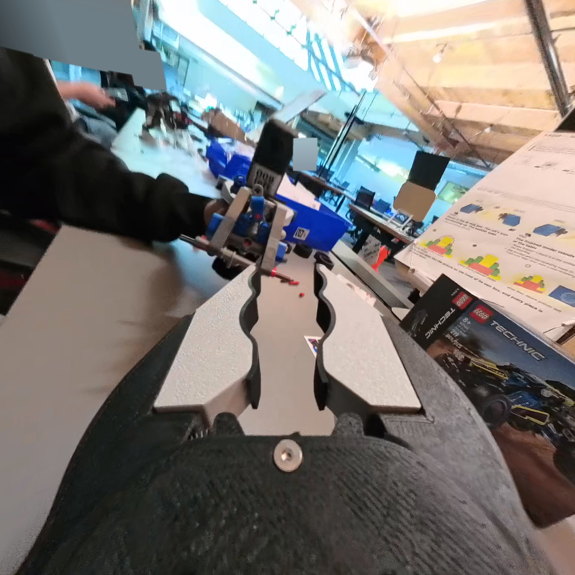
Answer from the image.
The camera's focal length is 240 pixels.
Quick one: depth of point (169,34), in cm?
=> About 427cm.
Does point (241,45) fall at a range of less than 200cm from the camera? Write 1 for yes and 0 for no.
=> 0
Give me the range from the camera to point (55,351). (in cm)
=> It's roughly 17cm from the lens.
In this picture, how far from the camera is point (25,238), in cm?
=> Looks like 28cm.
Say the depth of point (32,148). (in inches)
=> It's 10in away.
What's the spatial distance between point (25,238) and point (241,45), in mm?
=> Roughly 6280mm.
